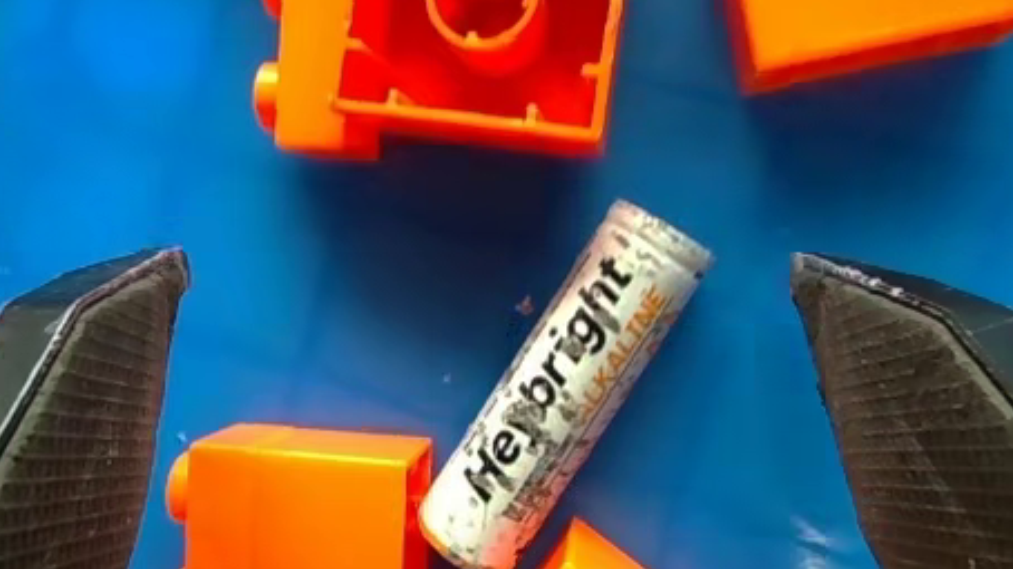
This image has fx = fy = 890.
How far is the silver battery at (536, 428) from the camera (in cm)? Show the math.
True size ≈ 4.9 cm
Endpoints: (451, 561), (668, 225)
Size in the image = sqrt((668 - 451)^2 + (561 - 225)^2) = 400 px
Distance = focal length * true size / size in the image = 890 * 4.9 / 400 = 10.9 cm
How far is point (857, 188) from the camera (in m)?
0.111
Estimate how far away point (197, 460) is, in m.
0.111
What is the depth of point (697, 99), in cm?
11.5
